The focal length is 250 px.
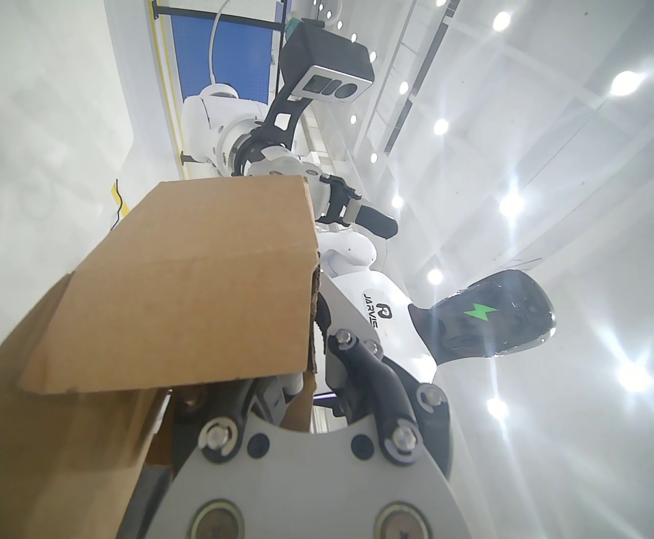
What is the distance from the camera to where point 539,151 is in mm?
3162

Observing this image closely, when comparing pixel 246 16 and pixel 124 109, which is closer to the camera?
pixel 124 109

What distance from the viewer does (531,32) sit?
2893mm

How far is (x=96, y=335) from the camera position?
0.189 feet

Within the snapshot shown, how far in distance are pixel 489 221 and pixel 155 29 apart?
4.893 meters

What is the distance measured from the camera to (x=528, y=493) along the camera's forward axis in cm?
280.6

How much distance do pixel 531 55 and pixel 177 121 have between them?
4747 millimetres

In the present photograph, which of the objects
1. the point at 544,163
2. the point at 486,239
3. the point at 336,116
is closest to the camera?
the point at 544,163

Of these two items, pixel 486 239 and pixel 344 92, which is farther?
pixel 486 239

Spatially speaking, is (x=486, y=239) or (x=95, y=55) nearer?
(x=95, y=55)

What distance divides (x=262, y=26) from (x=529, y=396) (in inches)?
203.63

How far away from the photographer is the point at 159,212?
9.7cm

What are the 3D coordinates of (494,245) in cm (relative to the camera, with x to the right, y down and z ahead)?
(292.9, -46.2, 382.3)

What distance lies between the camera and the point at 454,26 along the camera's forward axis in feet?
12.377

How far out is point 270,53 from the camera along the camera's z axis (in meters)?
2.301

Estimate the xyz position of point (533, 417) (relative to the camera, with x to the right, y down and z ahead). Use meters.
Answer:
(2.858, 1.863, 2.938)

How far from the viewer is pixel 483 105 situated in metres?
3.714

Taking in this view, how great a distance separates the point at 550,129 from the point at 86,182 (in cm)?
476.7

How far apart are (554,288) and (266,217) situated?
14.261 feet

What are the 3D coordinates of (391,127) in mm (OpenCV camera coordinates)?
(1737, -3230, 5293)

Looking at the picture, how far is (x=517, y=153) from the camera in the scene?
3373 mm

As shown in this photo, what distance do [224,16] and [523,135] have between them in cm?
402.0

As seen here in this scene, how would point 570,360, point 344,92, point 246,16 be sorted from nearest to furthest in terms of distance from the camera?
point 344,92
point 246,16
point 570,360
